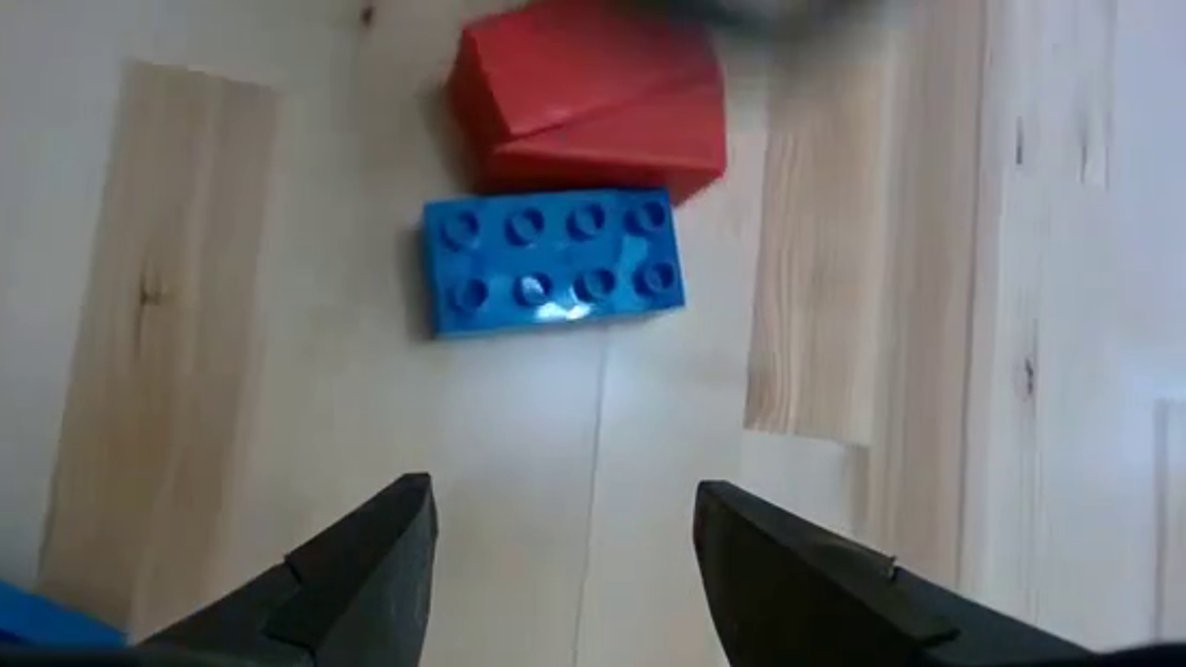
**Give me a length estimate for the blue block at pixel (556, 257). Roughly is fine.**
Approximately 6 centimetres

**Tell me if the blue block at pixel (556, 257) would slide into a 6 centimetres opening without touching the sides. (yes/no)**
Yes

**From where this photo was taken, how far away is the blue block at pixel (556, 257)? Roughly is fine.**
Approximately 17 centimetres

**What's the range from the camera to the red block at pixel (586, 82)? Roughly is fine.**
Approximately 17 centimetres

